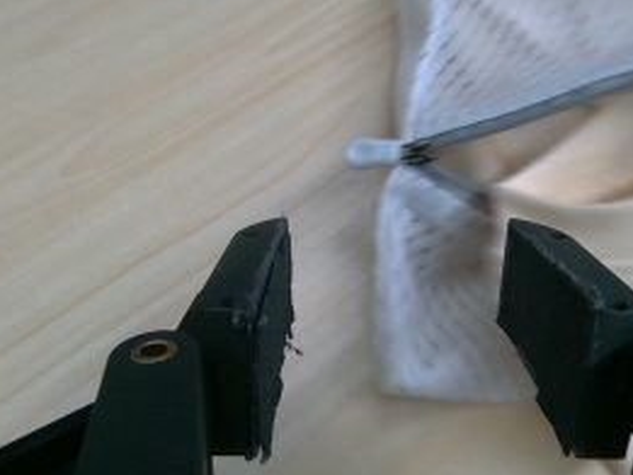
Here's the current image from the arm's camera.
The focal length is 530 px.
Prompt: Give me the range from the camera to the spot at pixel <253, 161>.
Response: 20.8cm

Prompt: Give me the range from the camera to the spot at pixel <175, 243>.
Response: 19.0cm

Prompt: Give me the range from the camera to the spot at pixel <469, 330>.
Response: 14.4cm

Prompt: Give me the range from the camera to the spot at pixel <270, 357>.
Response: 8.3cm

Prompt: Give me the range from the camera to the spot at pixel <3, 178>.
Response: 20.5cm

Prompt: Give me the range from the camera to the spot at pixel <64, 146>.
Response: 21.3cm

